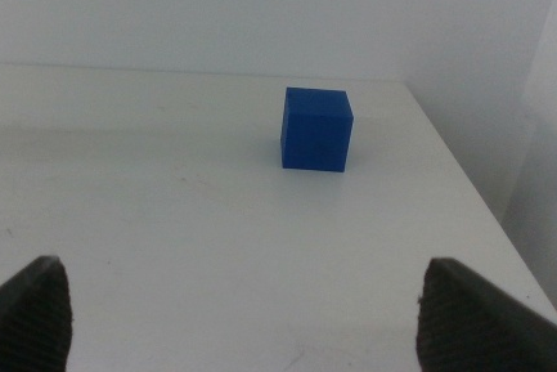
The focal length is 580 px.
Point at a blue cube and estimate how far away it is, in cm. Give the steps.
Pixel: (317, 129)
Edges: (314, 170), (320, 89)
Size in the image = √((320 - 314)² + (170 - 89)²) = 81 px
Physical size ≈ 6.9 cm
Distance = focal length × physical size / size in the image = 580 × 6.9 / 81 = 49.4 cm
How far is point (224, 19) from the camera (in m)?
0.622
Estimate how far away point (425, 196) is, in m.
0.443
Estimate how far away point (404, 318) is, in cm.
32.9
